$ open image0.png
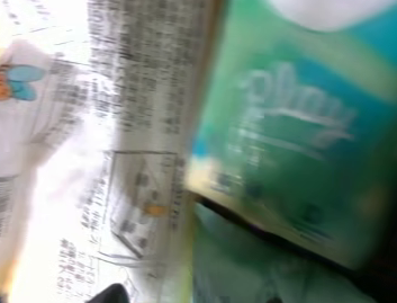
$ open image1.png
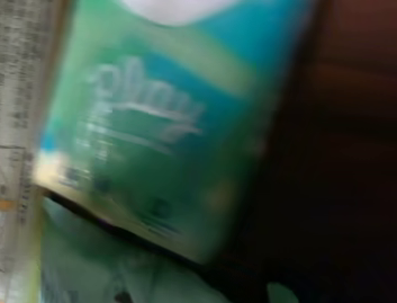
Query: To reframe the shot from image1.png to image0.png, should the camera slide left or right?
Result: left
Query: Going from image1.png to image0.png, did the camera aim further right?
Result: no
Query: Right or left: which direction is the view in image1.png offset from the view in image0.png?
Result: right
